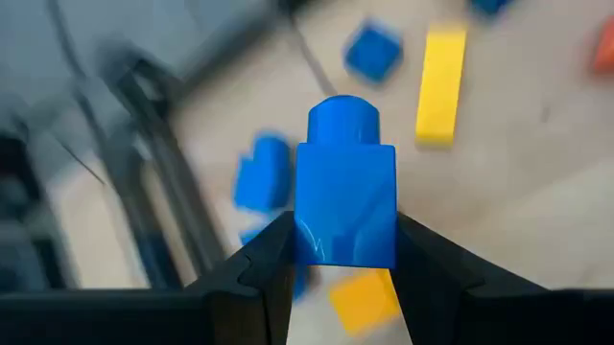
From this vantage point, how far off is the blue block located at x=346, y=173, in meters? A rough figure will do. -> 0.09
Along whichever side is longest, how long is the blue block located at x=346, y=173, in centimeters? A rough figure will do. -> 5
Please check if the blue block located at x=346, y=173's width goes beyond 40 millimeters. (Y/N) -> N
